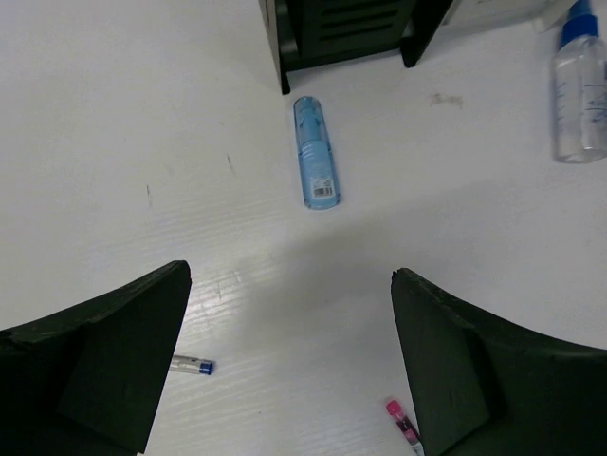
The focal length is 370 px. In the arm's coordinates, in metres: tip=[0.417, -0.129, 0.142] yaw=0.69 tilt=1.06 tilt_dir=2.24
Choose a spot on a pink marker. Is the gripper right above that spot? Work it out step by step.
Pink marker: at (393, 408)
Spot straight below the gripper: (289, 283)
Error right in the image ~ 0.073 m
Error up in the image ~ -0.086 m
Image right, in the arm's axes = (cos(yaw), sin(yaw)) = (cos(0.69), sin(0.69)) = (0.771, 0.637)
Image up, in the arm's axes = (-sin(yaw), cos(yaw)) = (-0.637, 0.771)
Move = error right * image right + error up * image up = 0.073 * (0.771, 0.637) + (-0.086) * (-0.637, 0.771) = (0.111, -0.020) m
New position = tip + move = (0.417, -0.129) + (0.111, -0.020) = (0.528, -0.149) m
Distance to move = sqrt(0.111**2 + (-0.020)**2) = 0.113 m
Lined up (within 0.02 m)? 0.113 >= 0.02, so no
